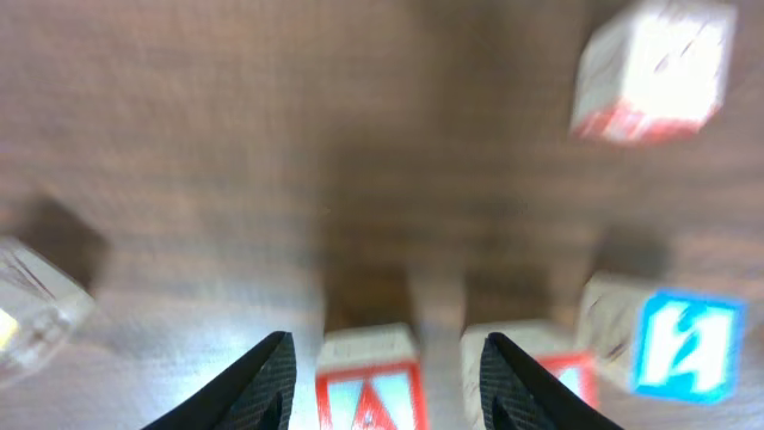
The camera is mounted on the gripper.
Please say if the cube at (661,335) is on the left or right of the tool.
right
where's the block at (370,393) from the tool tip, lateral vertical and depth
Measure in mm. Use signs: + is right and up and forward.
[-3, -19, 4]
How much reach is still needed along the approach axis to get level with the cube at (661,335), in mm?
16
